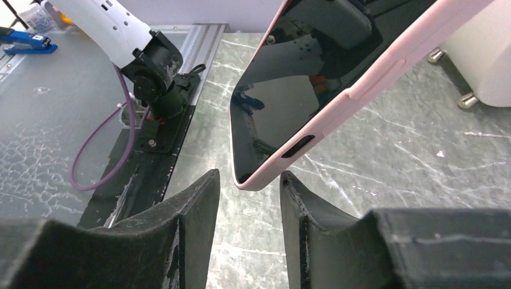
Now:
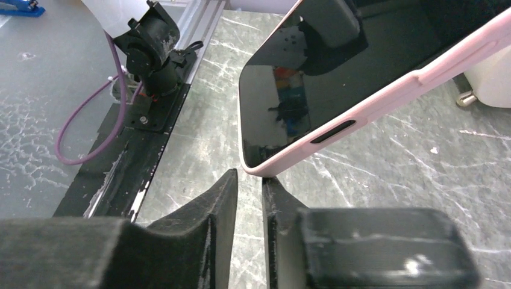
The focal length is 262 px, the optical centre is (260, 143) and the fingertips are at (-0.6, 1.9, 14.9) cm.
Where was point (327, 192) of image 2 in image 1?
[336, 203]
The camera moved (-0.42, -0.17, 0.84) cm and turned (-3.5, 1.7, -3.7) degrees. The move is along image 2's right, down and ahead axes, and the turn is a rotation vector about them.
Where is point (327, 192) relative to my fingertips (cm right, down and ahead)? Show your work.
In image 1: (336, 203)
Lens distortion: small
With the camera's turn undone = (336, 203) rotated by (3.5, -1.7, 3.7) degrees = (323, 190)
Parallax in x = 323 - 327 = -4 px, too small to triangulate
Estimated depth ≈ 38.6 cm
Right of the camera = (x - centre x) * depth / focal length = (327 - 260) * 38.6 / 262 = 9.9 cm
Down from the camera = (y - centre y) * depth / focal length = (192 - 143) * 38.6 / 262 = 7.2 cm
Offset = (right, down, depth) - fingertips = (9.9, 7.2, 38.6) - (-0.6, 1.9, 14.9) = (10.5, 5.3, 23.7) cm
Would closing now pinch that exact spot? no
